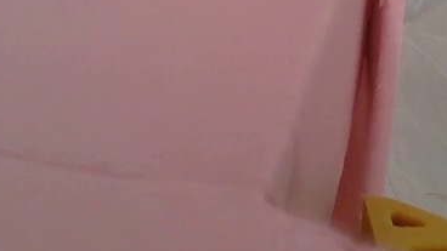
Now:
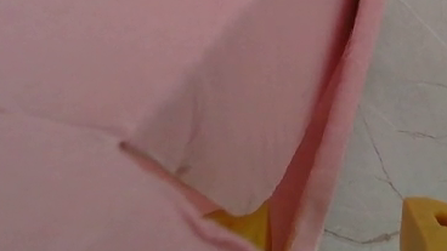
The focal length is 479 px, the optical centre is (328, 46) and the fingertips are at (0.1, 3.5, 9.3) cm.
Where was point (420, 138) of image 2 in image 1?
out of view
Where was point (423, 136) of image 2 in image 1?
out of view
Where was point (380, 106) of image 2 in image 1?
[406, 166]
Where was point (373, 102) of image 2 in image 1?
[398, 163]
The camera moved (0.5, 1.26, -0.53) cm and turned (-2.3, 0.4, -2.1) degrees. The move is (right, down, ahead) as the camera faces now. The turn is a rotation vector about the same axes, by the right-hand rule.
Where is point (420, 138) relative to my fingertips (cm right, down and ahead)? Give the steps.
Match in image 1: out of view, so can't triangulate
Depth by eye ≈ 14.5 cm
Right of the camera = (x - centre x) × depth / focal length = (420 - 328) × 14.5 / 479 = 2.8 cm
Down from the camera = (y - centre y) × depth / focal length = (138 - 46) × 14.5 / 479 = 2.8 cm
From the fingertips = (right, down, depth) - fingertips = (2.8, 2.8, 14.5) - (0.1, 3.5, 9.3) = (2.7, -0.7, 5.2) cm
Would the fingertips close on that exact spot? no
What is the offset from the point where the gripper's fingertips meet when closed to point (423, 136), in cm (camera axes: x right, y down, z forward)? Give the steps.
Match in image 1: out of view, so can't triangulate
Depth by eye ≈ 14.5 cm
Right of the camera = (x - centre x) × depth / focal length = (423 - 328) × 14.5 / 479 = 2.9 cm
Down from the camera = (y - centre y) × depth / focal length = (136 - 46) × 14.5 / 479 = 2.7 cm
From the fingertips = (right, down, depth) - fingertips = (2.9, 2.7, 14.5) - (0.1, 3.5, 9.3) = (2.8, -0.8, 5.2) cm
Would the fingertips close on that exact spot? no
